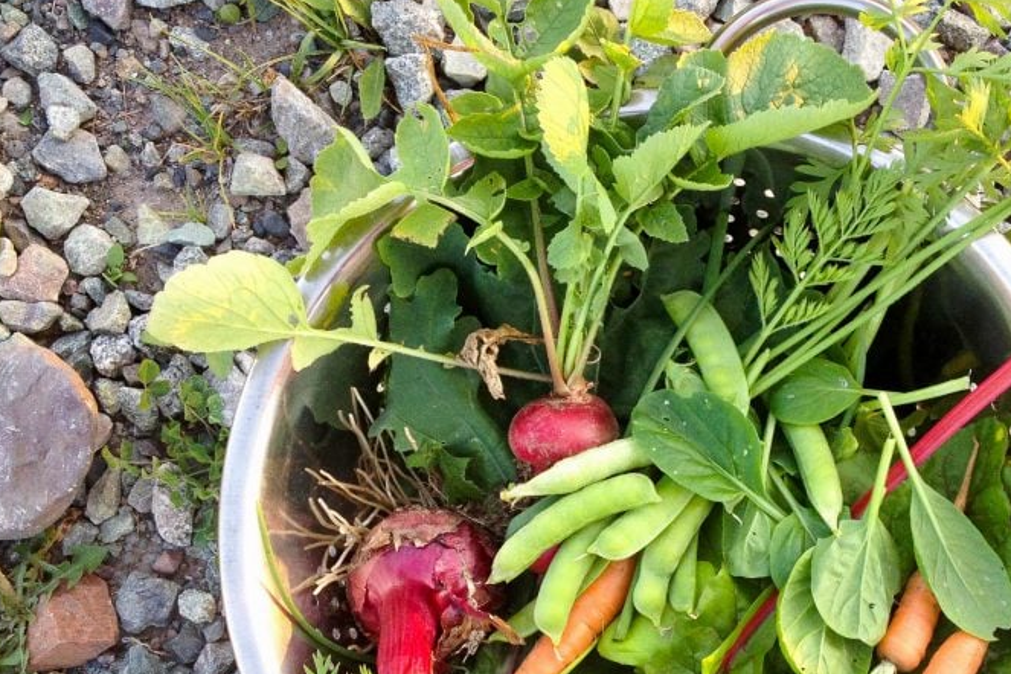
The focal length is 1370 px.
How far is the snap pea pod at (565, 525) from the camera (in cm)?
42.1
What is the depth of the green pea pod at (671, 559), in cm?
43.2
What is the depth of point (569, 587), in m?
0.426
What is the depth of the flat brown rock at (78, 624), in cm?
53.3
